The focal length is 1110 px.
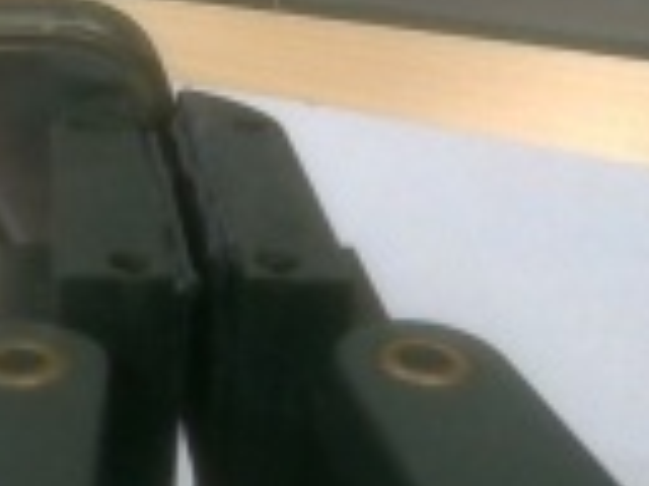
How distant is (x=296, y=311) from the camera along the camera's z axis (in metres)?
0.080

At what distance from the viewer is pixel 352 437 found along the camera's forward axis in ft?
0.230

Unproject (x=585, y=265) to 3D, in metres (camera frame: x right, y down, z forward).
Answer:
(0.075, 0.005, 0.361)

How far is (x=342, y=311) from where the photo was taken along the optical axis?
8.1 centimetres

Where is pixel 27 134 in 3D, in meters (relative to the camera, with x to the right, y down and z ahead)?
(-0.035, -0.013, 0.127)

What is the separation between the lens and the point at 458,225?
0.378 metres

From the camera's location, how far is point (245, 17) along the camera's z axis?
530mm

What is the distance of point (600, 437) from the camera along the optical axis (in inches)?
12.27

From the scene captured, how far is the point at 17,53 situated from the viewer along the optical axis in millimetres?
121

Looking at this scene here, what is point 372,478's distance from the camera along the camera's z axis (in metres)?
0.067

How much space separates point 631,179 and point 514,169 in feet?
0.116

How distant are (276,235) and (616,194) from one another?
1.041 ft

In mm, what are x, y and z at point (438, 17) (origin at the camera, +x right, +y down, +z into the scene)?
(167, -344, 1733)

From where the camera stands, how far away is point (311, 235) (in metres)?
0.085
